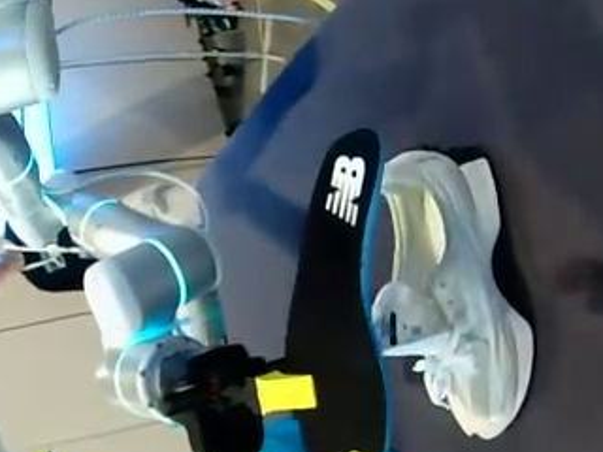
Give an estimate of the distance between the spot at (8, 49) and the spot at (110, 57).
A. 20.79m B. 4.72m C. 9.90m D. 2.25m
D
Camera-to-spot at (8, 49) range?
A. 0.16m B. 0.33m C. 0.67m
B
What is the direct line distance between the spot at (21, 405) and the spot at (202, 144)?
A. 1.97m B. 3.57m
A
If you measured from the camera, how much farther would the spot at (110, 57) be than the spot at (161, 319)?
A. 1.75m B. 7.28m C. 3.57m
A
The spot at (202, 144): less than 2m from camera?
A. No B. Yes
A
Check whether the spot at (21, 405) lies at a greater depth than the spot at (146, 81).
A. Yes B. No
B
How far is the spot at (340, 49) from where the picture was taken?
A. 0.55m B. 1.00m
A
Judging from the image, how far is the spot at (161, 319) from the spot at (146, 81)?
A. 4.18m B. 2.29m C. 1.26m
B
